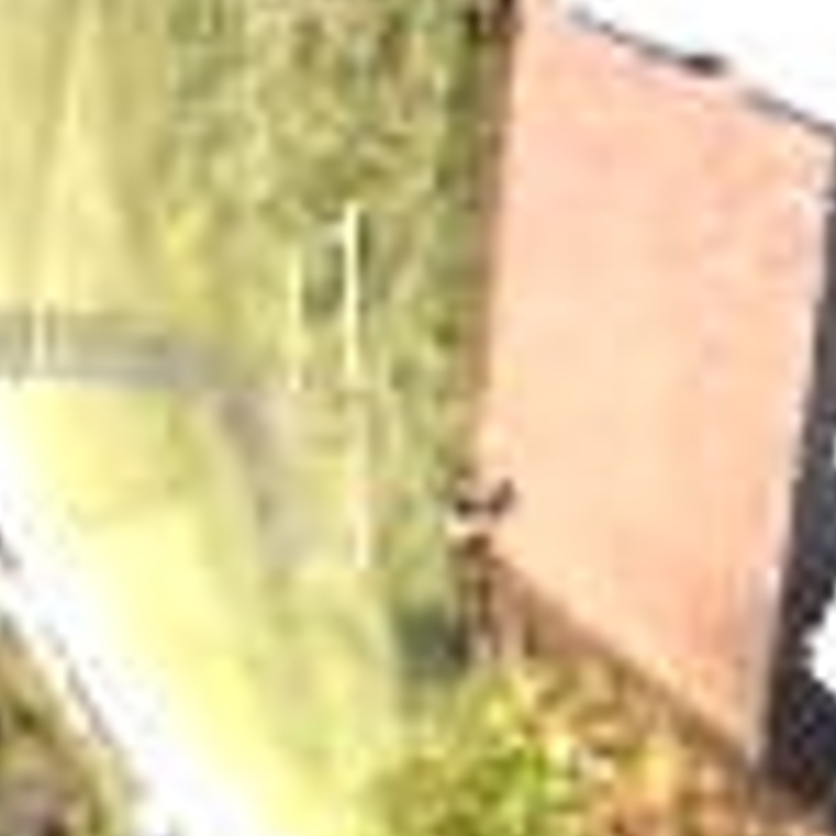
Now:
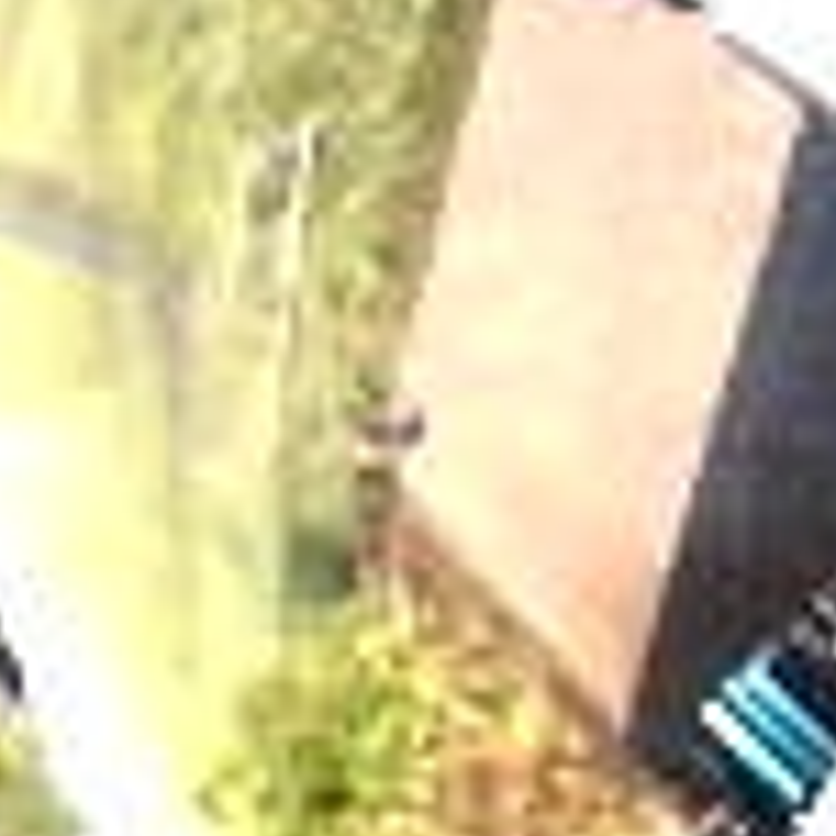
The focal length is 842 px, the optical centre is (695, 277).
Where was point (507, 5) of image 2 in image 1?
[524, 76]
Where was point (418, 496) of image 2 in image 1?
[518, 563]
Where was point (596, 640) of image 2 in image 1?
[716, 678]
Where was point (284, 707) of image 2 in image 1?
[420, 788]
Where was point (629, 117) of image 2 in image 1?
[666, 170]
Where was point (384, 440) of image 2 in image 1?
[475, 513]
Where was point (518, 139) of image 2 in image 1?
[558, 200]
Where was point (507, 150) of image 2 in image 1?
[549, 213]
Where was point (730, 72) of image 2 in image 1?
[761, 118]
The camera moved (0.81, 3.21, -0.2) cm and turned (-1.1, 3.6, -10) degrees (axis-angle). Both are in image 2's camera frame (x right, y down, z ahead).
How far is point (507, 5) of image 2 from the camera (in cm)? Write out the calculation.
In image 1: (524, 76)
Lens distortion: too large to triangulate
Estimated depth: about 141.2 cm
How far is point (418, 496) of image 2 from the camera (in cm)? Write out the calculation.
In image 1: (518, 563)
Lens distortion: too large to triangulate
Estimated depth: about 201.3 cm
